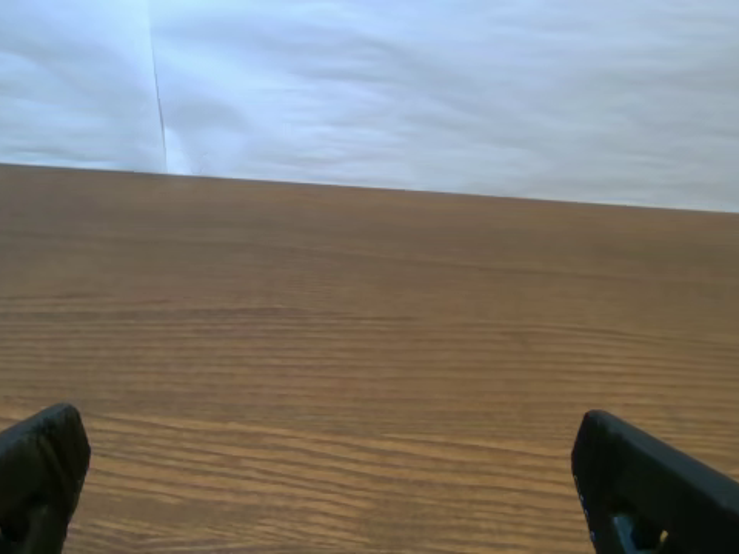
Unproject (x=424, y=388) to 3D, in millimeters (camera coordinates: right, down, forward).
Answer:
(37, 77, 352)

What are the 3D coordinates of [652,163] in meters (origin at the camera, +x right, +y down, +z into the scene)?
(0.338, -0.136, 0.634)

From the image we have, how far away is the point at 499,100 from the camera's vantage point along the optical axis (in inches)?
23.10

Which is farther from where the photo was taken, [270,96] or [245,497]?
[270,96]

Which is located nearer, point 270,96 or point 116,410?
point 116,410

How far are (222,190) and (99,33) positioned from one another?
21.3cm

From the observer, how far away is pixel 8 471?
7.2 cm

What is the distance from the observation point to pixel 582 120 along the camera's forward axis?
0.60 m

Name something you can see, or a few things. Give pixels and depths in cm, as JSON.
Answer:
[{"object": "pale wall", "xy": [456, 85], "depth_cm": 57.5}]

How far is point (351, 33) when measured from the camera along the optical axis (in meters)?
0.54

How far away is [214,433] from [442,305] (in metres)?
0.22

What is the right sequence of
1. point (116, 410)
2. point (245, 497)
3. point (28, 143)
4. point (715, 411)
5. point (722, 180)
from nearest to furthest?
point (245, 497), point (116, 410), point (715, 411), point (28, 143), point (722, 180)

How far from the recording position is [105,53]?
1.779 feet

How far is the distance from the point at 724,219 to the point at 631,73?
226 millimetres

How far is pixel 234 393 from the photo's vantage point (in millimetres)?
329

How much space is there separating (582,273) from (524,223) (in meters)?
0.10

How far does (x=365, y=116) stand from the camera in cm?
59.1

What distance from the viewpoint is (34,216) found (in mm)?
503
